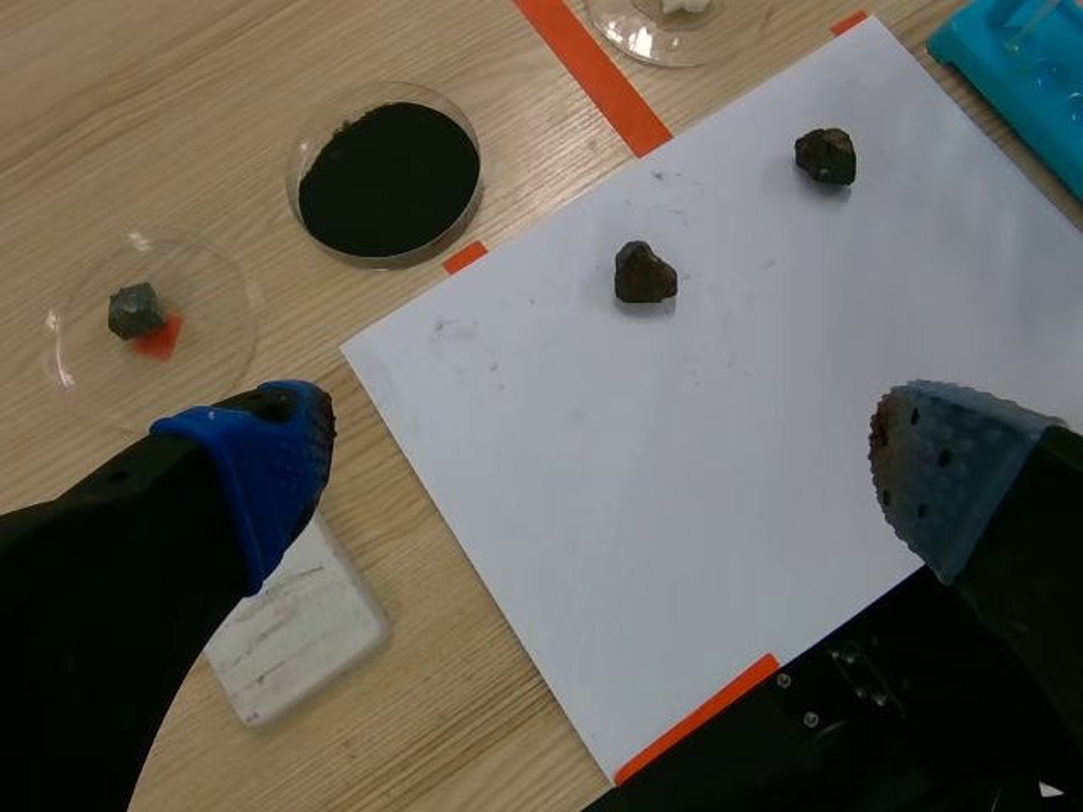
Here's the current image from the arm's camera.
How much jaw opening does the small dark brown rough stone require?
~2.5 cm
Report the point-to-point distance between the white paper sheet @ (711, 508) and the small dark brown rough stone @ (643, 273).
~10.0 cm
